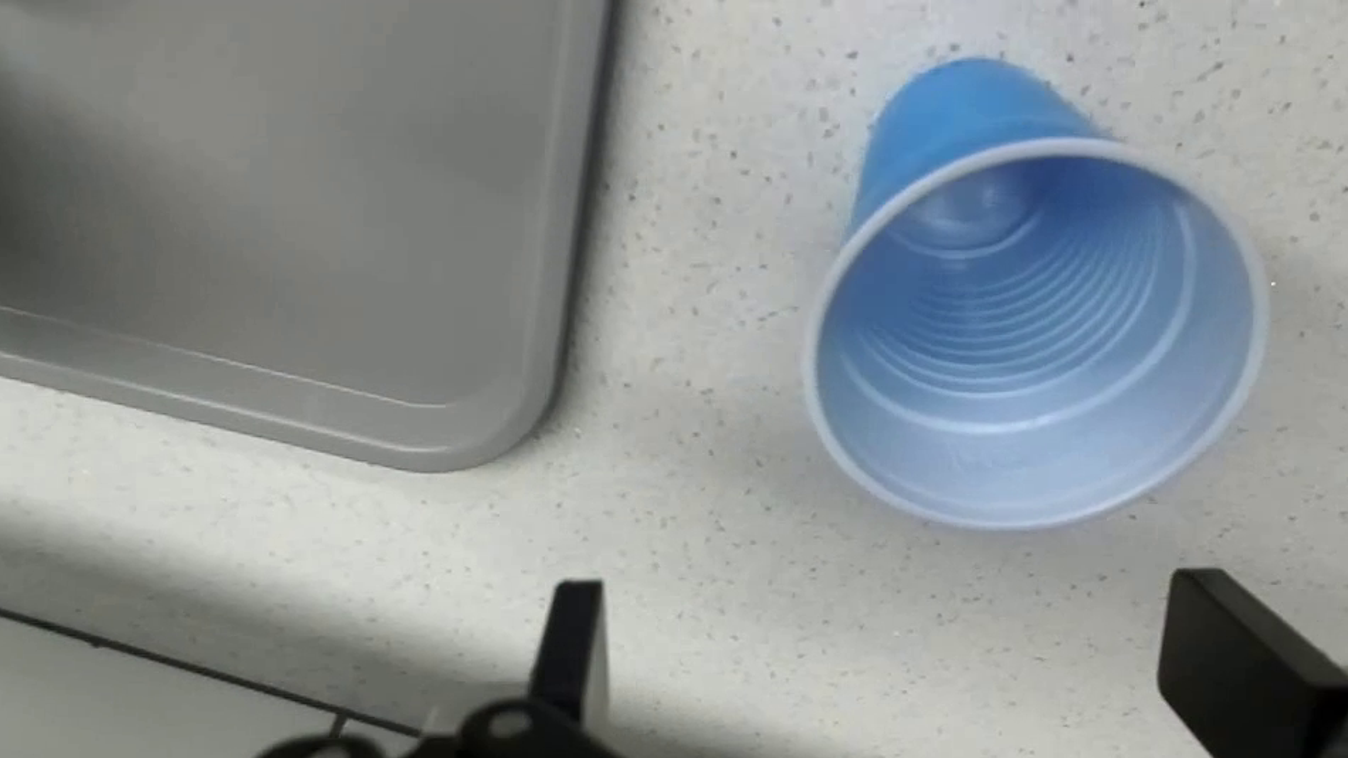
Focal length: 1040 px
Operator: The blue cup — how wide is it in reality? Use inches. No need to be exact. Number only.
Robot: 3
